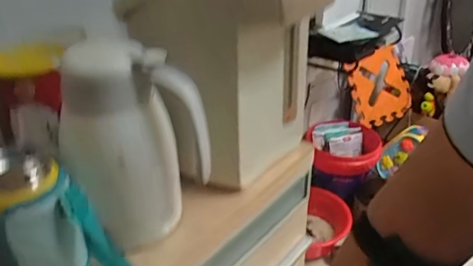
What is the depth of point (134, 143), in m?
0.465
